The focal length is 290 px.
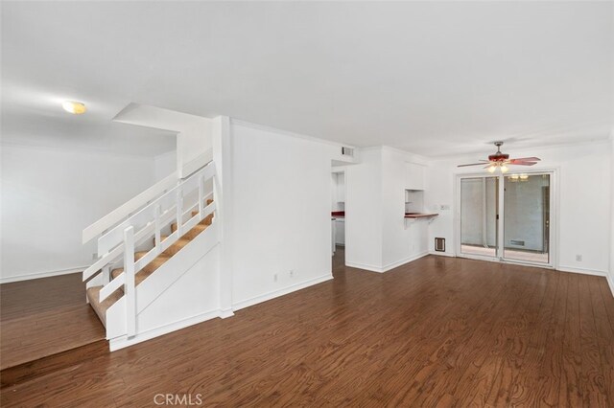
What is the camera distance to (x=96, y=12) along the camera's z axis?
1.67 m

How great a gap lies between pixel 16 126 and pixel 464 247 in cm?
895

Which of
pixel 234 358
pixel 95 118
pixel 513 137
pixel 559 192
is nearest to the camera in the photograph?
pixel 234 358

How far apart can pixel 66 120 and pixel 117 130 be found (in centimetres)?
65

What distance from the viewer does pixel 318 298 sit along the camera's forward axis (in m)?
4.39

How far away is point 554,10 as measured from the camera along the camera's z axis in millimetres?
1660

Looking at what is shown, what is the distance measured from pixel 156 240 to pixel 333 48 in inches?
108

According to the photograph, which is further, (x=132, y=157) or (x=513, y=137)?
(x=132, y=157)

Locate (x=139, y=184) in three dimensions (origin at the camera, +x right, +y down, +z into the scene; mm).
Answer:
(-3737, -439, 6555)

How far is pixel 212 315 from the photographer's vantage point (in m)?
3.72

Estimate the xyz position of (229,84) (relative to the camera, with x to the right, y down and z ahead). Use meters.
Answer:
(-0.72, -1.11, 2.74)

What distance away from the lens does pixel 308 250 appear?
5.00 m

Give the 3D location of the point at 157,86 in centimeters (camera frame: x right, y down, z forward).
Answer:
(-140, -110, 276)

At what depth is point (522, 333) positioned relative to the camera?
3.22m

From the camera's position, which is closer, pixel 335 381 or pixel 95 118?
pixel 335 381

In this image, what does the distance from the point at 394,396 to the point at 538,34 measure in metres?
2.73

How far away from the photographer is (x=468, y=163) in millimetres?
6988

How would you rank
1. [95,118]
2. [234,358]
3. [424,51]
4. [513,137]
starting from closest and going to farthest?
[424,51] < [234,358] < [95,118] < [513,137]

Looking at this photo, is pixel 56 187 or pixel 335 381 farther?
pixel 56 187

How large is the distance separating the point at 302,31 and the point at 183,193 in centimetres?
253

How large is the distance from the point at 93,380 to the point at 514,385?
3.46 m

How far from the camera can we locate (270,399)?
2.22 m

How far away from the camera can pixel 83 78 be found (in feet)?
8.40
